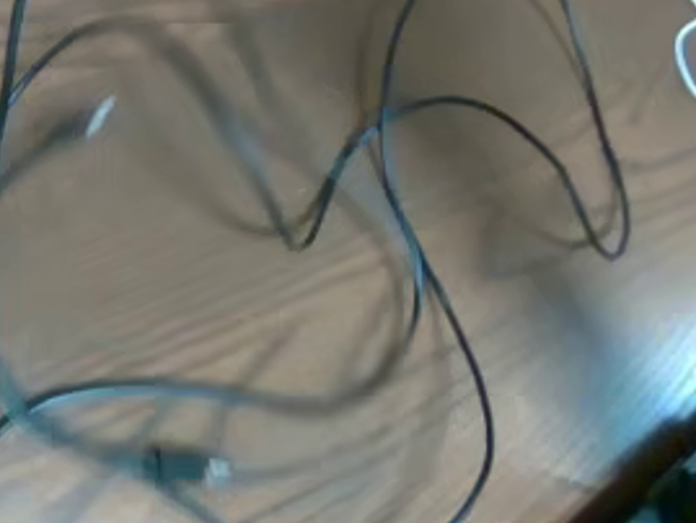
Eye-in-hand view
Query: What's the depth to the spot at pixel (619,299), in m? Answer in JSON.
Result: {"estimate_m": 0.631}
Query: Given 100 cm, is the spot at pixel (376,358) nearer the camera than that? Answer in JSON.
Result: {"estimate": true}
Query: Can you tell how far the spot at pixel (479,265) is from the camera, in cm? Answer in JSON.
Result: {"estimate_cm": 57.2}
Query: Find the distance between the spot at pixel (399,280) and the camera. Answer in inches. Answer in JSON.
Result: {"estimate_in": 21.0}
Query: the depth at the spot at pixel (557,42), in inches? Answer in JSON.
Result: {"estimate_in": 27.2}
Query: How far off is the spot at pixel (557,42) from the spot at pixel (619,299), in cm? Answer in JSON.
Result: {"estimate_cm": 21.0}
